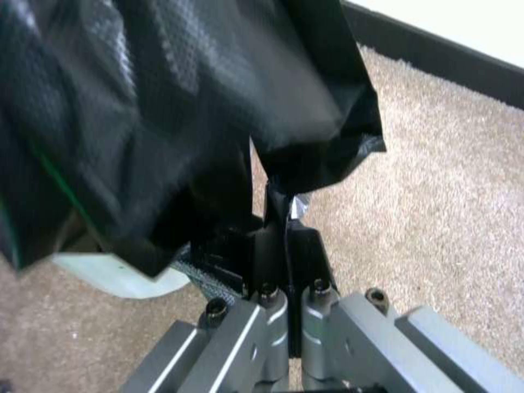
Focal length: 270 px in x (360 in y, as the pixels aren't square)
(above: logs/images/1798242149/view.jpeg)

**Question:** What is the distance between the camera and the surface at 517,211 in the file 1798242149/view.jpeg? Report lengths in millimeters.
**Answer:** 409

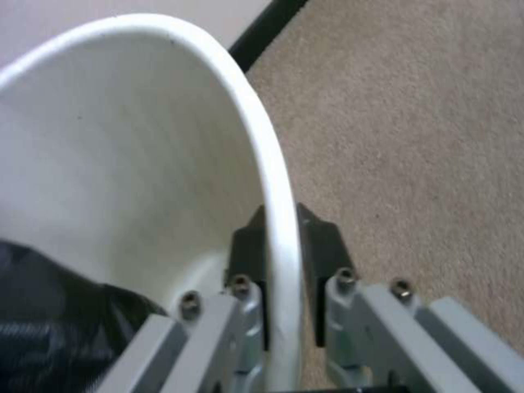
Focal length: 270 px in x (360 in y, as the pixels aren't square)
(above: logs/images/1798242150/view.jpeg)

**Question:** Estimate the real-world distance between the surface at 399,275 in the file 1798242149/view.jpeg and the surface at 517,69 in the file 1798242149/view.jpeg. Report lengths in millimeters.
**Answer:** 415

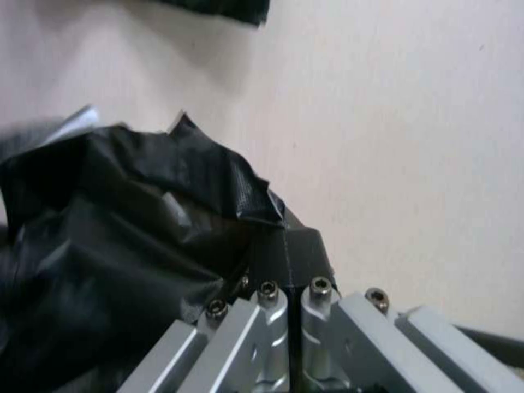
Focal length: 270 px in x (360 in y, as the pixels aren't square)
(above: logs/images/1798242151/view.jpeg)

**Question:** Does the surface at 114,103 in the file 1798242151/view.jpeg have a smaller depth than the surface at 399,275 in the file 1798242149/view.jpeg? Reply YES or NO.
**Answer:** NO

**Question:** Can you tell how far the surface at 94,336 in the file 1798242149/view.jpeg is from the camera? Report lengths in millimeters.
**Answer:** 277

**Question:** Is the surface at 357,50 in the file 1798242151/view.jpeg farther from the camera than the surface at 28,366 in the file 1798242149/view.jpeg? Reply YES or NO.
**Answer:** YES

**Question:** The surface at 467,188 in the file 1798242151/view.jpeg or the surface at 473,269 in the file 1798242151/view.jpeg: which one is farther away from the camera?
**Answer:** surface at 473,269 in the file 1798242151/view.jpeg

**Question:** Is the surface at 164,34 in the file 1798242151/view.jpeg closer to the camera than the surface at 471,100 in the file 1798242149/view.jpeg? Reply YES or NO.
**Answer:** YES

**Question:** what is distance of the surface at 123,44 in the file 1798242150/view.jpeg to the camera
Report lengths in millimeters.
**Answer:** 176

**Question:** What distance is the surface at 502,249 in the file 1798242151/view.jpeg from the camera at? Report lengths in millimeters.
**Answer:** 486

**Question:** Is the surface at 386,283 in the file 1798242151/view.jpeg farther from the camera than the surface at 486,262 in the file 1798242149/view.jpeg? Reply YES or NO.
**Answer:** YES

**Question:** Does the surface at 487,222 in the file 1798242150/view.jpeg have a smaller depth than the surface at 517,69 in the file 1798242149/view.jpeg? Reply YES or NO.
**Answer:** YES

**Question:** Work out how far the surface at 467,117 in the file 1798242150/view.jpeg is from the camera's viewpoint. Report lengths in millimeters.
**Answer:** 375

